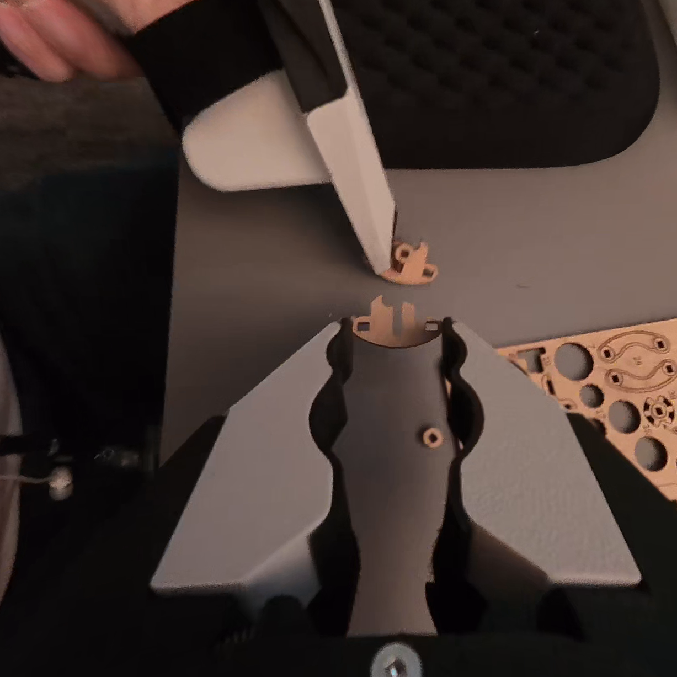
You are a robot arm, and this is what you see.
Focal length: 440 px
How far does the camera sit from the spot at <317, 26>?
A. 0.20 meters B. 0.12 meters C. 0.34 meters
B

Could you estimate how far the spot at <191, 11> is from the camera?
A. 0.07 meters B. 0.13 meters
B

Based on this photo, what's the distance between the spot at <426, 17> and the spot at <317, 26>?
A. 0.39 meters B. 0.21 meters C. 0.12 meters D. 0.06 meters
C

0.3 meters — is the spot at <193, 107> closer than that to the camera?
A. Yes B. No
A

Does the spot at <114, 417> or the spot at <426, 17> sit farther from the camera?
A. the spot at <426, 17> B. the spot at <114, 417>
B

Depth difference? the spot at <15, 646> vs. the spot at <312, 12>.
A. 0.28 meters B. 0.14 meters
B

